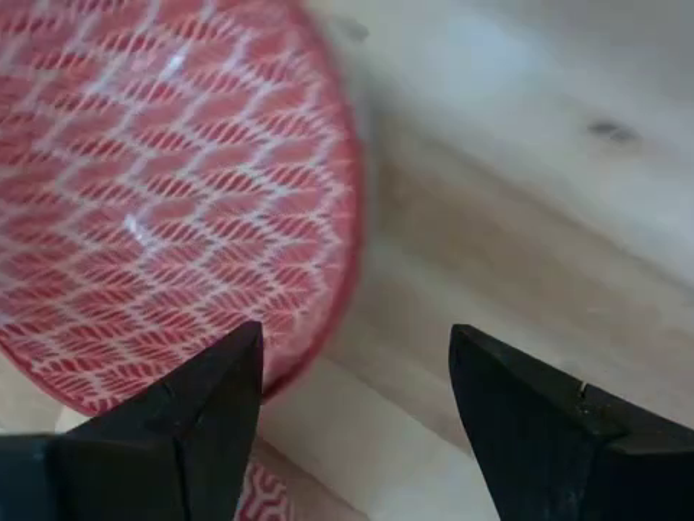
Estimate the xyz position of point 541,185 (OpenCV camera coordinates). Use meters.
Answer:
(0.053, -0.020, 0.132)

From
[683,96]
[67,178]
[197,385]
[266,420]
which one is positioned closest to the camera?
[197,385]

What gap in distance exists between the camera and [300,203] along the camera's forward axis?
146mm

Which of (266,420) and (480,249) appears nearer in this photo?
(480,249)

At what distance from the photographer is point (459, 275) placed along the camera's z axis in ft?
0.470

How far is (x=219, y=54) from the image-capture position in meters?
0.139

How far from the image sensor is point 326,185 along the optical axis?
0.143 m

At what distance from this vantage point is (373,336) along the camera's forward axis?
155 millimetres

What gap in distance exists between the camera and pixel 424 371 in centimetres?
15.2

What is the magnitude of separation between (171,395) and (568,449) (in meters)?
0.057

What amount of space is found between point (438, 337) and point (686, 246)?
0.226 ft

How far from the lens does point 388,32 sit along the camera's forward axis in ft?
0.441

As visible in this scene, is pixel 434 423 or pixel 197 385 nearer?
pixel 197 385

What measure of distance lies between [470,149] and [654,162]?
0.045 m

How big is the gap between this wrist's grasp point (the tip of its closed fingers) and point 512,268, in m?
0.056

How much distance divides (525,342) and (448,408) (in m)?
0.033

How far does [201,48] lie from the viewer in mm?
139

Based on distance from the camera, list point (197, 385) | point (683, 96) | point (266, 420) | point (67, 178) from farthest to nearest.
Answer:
point (266, 420) → point (67, 178) → point (683, 96) → point (197, 385)

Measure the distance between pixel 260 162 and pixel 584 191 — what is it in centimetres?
9.3

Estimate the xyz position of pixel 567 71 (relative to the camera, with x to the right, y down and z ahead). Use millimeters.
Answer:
(57, -49, 125)

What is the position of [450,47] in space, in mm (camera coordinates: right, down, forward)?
(28, -59, 131)

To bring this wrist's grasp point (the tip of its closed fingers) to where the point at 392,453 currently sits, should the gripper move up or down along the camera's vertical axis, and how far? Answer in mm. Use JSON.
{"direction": "down", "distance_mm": 47}

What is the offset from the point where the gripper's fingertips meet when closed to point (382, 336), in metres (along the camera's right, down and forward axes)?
(0.008, 0.006, 0.044)

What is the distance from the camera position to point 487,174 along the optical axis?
0.444 ft

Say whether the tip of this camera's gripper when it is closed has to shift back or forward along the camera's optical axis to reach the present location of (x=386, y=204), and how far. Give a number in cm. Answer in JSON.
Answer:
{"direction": "forward", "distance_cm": 3.5}

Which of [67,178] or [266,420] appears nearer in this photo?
[67,178]

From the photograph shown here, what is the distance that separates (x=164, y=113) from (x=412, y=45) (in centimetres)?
7.9
